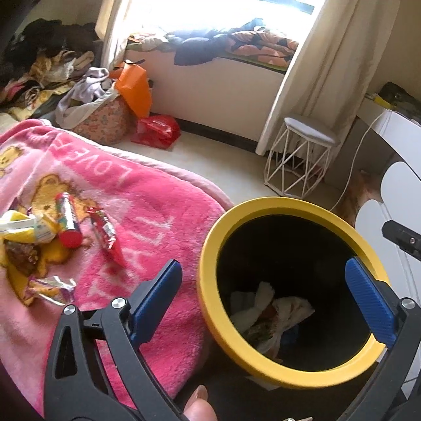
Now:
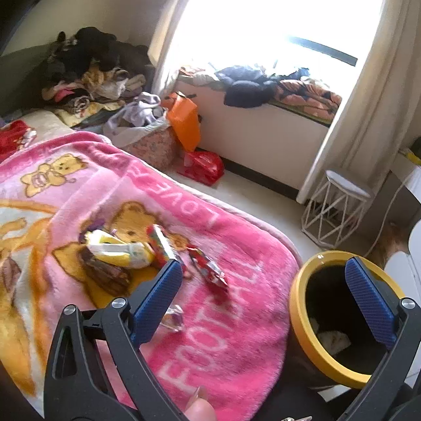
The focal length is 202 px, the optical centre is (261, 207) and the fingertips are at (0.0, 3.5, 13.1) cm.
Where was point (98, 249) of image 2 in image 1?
[4, 229]
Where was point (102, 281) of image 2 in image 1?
[18, 262]
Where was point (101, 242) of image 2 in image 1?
[10, 221]
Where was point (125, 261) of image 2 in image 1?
[30, 236]
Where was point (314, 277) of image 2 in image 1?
[239, 232]
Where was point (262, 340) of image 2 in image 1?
[164, 319]
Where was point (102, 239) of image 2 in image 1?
[13, 217]
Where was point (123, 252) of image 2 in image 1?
[28, 227]
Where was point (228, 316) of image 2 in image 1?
[121, 288]
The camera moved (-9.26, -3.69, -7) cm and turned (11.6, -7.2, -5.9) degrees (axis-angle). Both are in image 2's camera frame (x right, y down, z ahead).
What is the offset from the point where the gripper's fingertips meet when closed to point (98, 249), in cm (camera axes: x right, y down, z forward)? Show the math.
Match in image 1: (4, 229)
Lens distortion: too large to triangulate
Depth ≈ 17.4 cm
Right of the camera ≈ -19.0 cm
Down from the camera ≈ 5.0 cm
Offset = (right, down, depth) - fingertips = (-19.0, 5.0, 17.4) - (0.0, 3.5, 13.1) = (-19.0, 1.5, 4.3) cm
Between the fingers? no
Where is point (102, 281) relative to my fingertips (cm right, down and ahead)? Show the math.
Match in image 1: (18, 262)
Lens distortion: too large to triangulate
Depth ≈ 19.0 cm
Right of the camera ≈ -20.9 cm
Down from the camera ≈ 9.8 cm
Offset = (right, down, depth) - fingertips = (-20.9, 9.8, 19.0) - (0.0, 3.5, 13.1) = (-20.9, 6.3, 5.9) cm
Between the fingers? no
